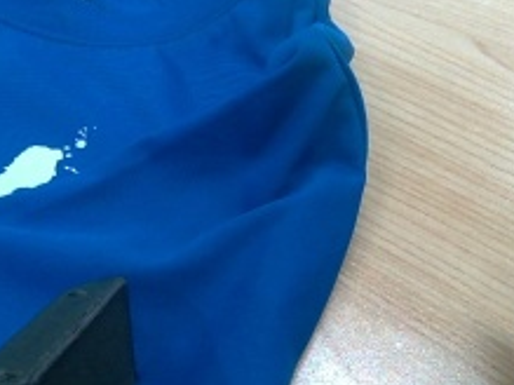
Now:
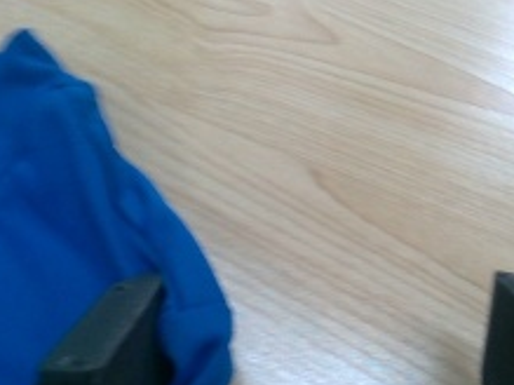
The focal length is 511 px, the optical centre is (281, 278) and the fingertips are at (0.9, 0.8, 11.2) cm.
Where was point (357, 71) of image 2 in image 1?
out of view
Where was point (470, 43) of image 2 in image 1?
out of view
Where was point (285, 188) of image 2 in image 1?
[453, 54]
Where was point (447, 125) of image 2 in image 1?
out of view
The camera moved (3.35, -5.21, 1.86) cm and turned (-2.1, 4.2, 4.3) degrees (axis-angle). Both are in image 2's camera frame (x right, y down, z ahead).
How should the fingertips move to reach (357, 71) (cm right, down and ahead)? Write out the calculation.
Match in image 1: out of view, so can't triangulate
Estimated depth ≈ 15.2 cm
Right of the camera = (x − centre x) × depth / focal length = (357 − 281) × 15.2 / 511 = 2.3 cm
Down from the camera = (y − centre y) × depth / focal length = (71 − 278) × 15.2 / 511 = -6.2 cm
From the fingertips = (right, down, depth) − fingertips = (2.3, -6.2, 15.2) − (0.9, 0.8, 11.2) = (1.4, -7.0, 4.0) cm
Would closing now pinch that exact spot? no
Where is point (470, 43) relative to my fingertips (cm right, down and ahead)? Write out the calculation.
Match in image 1: out of view, so can't triangulate
Estimated depth ≈ 15.8 cm
Right of the camera = (x − centre x) × depth / focal length = (470 − 281) × 15.8 / 511 = 5.8 cm
Down from the camera = (y − centre y) × depth / focal length = (43 − 278) × 15.8 / 511 = -7.3 cm
From the fingertips = (right, down, depth) − fingertips = (5.8, -7.3, 15.8) − (0.9, 0.8, 11.2) = (4.9, -8.1, 4.6) cm
Would closing now pinch that exact spot? no
